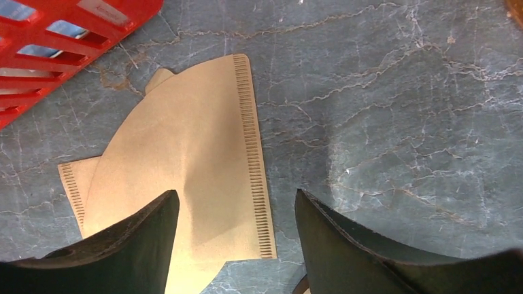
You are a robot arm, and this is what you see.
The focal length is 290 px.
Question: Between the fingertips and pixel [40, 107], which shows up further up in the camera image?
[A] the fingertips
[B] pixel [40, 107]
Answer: B

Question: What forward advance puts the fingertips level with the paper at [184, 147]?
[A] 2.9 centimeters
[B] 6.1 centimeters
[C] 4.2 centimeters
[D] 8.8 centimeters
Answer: A

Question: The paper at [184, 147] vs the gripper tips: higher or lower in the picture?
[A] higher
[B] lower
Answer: A

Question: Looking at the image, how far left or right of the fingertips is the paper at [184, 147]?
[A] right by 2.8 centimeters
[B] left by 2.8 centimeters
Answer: B

